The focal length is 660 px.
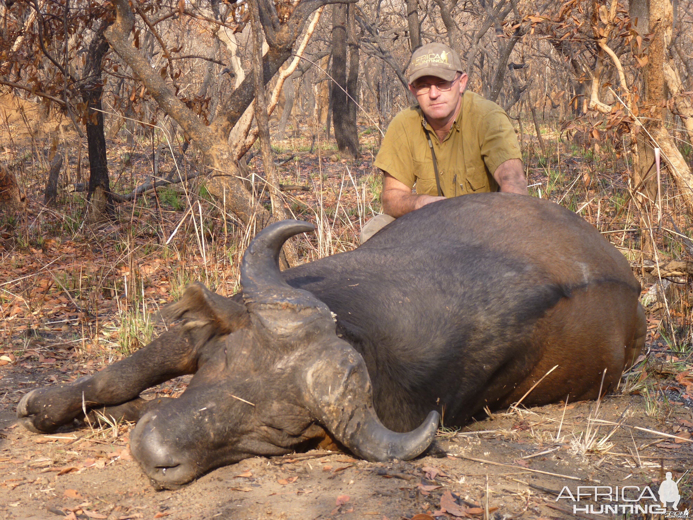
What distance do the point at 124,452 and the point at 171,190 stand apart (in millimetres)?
5836

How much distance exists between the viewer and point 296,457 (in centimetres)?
267

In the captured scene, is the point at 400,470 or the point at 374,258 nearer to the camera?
the point at 400,470

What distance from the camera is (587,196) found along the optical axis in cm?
650

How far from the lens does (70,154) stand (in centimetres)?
1047

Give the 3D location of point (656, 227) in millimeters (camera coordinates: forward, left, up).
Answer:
(4668, -2203, 228)

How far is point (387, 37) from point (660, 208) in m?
13.5

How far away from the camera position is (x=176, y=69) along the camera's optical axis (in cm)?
1605

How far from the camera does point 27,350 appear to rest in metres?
4.26

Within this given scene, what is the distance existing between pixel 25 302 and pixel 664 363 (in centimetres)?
447

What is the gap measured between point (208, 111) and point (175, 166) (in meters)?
1.08

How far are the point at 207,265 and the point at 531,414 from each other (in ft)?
10.5

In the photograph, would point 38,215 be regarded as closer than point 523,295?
No

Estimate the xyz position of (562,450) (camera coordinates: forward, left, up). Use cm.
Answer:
(292, -96, -85)

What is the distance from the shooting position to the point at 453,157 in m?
4.75

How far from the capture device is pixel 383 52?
33.1 feet

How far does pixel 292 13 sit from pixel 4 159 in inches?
224

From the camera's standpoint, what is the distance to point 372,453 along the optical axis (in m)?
2.36

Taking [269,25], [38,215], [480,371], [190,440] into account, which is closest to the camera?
[190,440]

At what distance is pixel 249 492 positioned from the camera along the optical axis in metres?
2.39

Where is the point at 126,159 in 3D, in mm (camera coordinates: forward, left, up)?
(8898, 2981, 1361)

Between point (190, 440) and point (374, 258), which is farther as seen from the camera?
point (374, 258)

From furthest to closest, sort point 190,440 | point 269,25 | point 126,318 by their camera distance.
point 269,25, point 126,318, point 190,440
